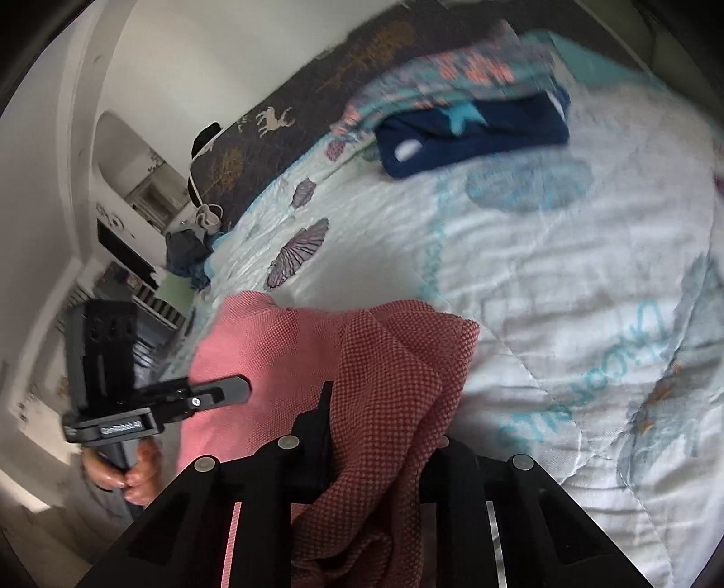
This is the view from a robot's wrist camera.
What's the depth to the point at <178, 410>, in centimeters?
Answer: 14.6 centimeters
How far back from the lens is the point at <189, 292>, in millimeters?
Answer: 1101 millimeters
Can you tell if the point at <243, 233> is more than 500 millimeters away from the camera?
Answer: Yes
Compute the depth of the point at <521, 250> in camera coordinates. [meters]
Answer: 0.115 meters
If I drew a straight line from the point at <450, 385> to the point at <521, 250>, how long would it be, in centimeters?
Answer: 7.9 centimeters
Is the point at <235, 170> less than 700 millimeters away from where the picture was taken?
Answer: No
